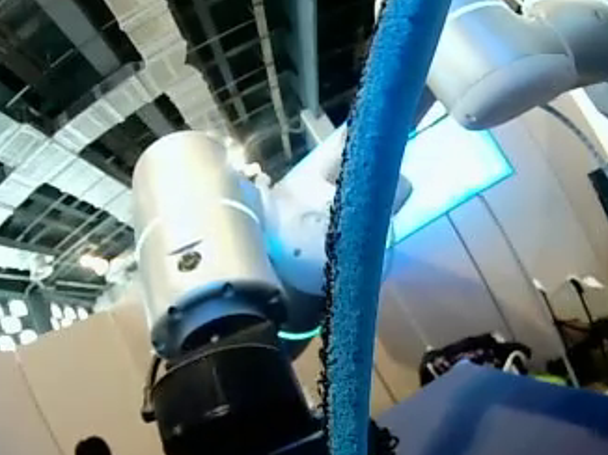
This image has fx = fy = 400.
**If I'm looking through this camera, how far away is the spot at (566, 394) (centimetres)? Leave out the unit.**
46.0

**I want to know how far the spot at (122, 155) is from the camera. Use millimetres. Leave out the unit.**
5534

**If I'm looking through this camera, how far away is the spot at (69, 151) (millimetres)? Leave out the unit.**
4397

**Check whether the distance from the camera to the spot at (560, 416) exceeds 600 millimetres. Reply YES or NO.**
NO

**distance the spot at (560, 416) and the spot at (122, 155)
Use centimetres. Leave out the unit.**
616.5

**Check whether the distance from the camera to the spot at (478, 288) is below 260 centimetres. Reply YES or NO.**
YES

